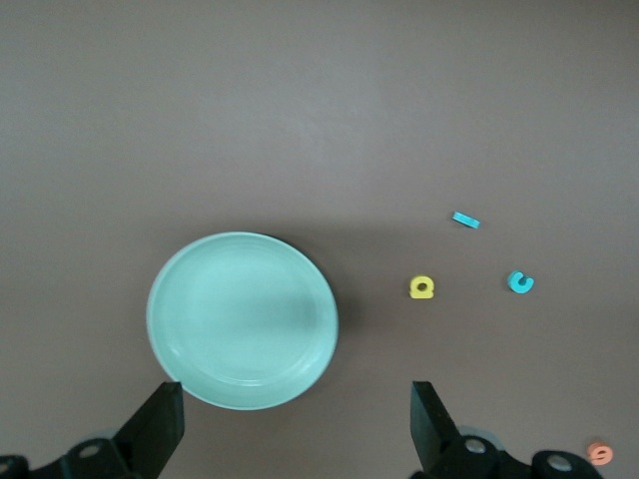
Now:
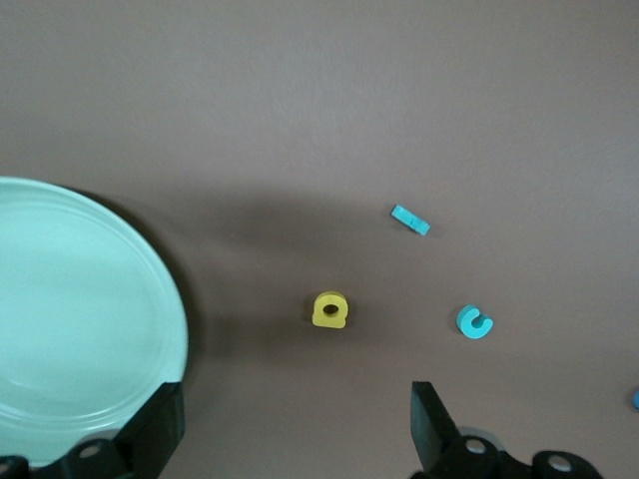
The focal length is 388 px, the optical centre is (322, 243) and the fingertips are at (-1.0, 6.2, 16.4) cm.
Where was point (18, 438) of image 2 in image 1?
[231, 394]
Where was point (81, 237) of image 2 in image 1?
[267, 262]
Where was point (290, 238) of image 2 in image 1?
[389, 243]
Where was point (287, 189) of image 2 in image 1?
[383, 213]
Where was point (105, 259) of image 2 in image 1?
[281, 274]
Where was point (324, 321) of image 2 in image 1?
[418, 294]
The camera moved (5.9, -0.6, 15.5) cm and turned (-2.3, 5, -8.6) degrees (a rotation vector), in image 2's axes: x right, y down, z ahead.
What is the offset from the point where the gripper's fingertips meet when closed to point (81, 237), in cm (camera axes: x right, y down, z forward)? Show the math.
In image 1: (267, 262)
Lens distortion: small
Without the rotation = (267, 262) rotated by (2.3, -5, 8.6) degrees = (231, 236)
Shift in x = 231 - 81 = 150 px
Pixels from centre = 231 - 322 = -91 px
Depth = (focal length × move right - pixels from centre × move ahead) / shift = (388 × 5.9 - (-91) × 15.5) / 150 = (2289.2 - (-1410.5)) / 150 = 3699.7 / 150 = 24.7 cm
Right of the camera ≈ -15.5 cm
Down from the camera ≈ -0.4 cm
Offset = (right, down, depth) - fingertips = (-15.5, -0.4, 24.7) - (-1.0, 6.2, 16.4) = (-14.5, -6.6, 8.3) cm
Between the fingers? no
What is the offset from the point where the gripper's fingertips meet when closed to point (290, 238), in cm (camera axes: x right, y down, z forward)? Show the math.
In image 1: (389, 243)
Lens distortion: small
Without the rotation = (389, 243) rotated by (2.3, -5, 8.6) degrees = (355, 235)
Shift in x = 355 - 290 = 65 px
Pixels from centre = 355 - 322 = 33 px
Depth = (focal length × move right - pixels from centre × move ahead) / shift = (388 × 5.9 - 33 × 15.5) / 65 = (2289.2 - 511.5) / 65 = 1777.7 / 65 = 27.3 cm
Right of the camera = (x - centre x) × depth / focal length = (290 - 322) × 27.3 / 388 = -2.3 cm
Down from the camera = (y - centre y) × depth / focal length = (238 - 243) × 27.3 / 388 = -0.4 cm
Offset = (right, down, depth) - fingertips = (-2.3, -0.4, 27.3) - (-1.0, 6.2, 16.4) = (-1.3, -6.6, 10.9) cm
Between the fingers? no
